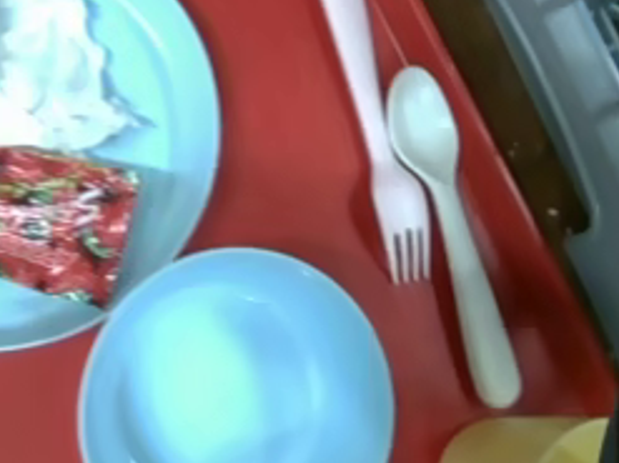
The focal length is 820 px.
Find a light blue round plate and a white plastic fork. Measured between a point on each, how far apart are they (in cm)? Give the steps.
Light blue round plate: pixel (239, 411), depth ~ 34.3 cm
White plastic fork: pixel (394, 188), depth ~ 36.8 cm
Gap across the image ~ 11.7 cm
Depth gap = 36.8 - 34.3 = 2.5 cm
Distance = sqrt(gap across the image**2 + depth gap**2) = sqrt(11.7**2 + 2.5**2) = 12.0 cm
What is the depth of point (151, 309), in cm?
31.8
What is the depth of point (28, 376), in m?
0.330
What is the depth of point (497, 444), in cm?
31.8
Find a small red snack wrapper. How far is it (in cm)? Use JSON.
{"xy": [43, 226], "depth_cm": 32.6}
